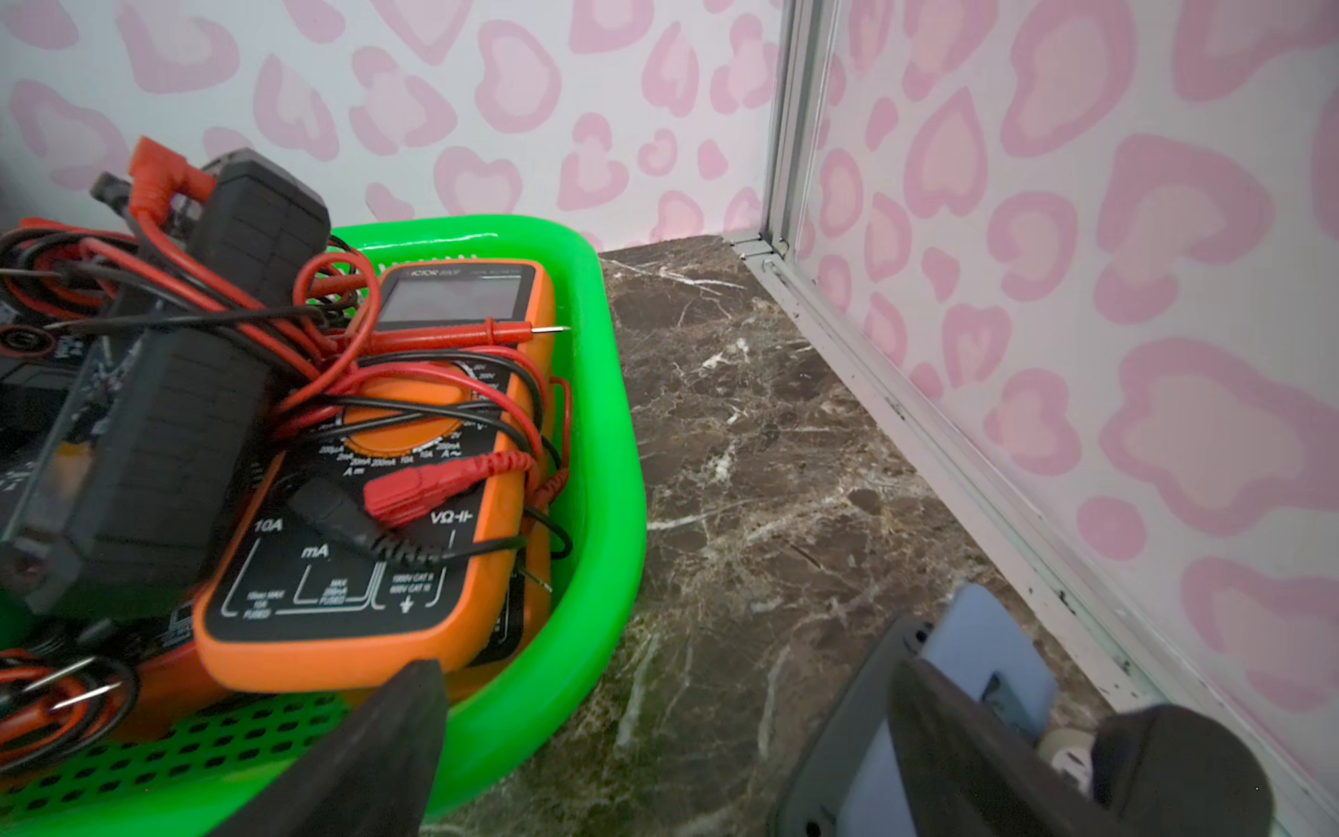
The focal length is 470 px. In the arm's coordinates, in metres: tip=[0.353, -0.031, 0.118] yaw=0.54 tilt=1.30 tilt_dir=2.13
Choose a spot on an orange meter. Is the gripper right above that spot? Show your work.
Orange meter: at (314, 617)
Spot straight below the gripper: (679, 811)
Error right in the image ≈ -0.089 m
Error up in the image ≈ 0.018 m
Image right, in the arm's axes = (cos(yaw), sin(yaw)) = (cos(0.54), sin(0.54)) = (0.858, 0.514)
Image up, in the arm's axes = (-sin(yaw), cos(yaw)) = (-0.514, 0.858)
Move = error right × image right + error up × image up = -0.089 × (0.858, 0.514) + 0.018 × (-0.514, 0.858) = (-0.086, -0.030) m
New position = tip + move = (0.353, -0.031) + (-0.086, -0.030) = (0.267, -0.061) m
Length of the move = √((-0.086)² + (-0.030)²) = 0.091 m
Lined up (within 0.02 m)? 0.091 ≥ 0.02, so no
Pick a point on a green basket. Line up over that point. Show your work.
Green basket: at (155, 803)
Spot straight below the gripper: (679, 811)
Error right in the image ≈ -0.101 m
Error up in the image ≈ -0.017 m
Image right, in the arm's axes = (cos(yaw), sin(yaw)) = (cos(0.54), sin(0.54)) = (0.858, 0.514)
Image up, in the arm's axes = (-sin(yaw), cos(yaw)) = (-0.514, 0.858)
Move = error right × image right + error up × image up = -0.101 × (0.858, 0.514) + (-0.017) × (-0.514, 0.858) = (-0.078, -0.067) m
New position = tip + move = (0.353, -0.031) + (-0.078, -0.067) = (0.275, -0.098) m
Length of the move = √((-0.078)² + (-0.067)²) = 0.103 m
Lined up before moving (within 0.02 m)? 0.103 ≥ 0.02, so no
